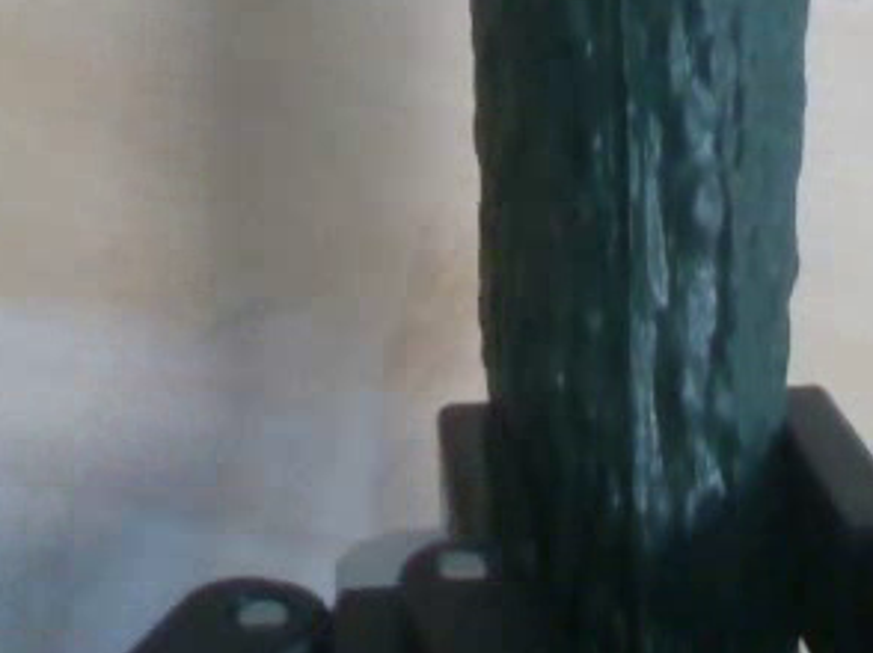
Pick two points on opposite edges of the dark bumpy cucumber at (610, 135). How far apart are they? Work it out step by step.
True span ≈ 2.9 cm
Edges: (477, 135), (804, 136)
Span in pixels = √((804 - 477)² + (136 - 135)²) = 327 px
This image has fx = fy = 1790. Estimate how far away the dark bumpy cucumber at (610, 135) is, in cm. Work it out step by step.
Distance from the camera = focal length × true span / span in pixels = 1790 × 2.9 / 327 = 15.9 cm
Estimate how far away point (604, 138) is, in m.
0.158
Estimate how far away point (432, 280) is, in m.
0.254
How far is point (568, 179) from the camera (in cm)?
16.0
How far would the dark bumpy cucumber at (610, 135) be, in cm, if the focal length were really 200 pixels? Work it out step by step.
Distance from the camera = focal length × true span / span in pixels = 200 × 2.9 / 327 = 1.8 cm
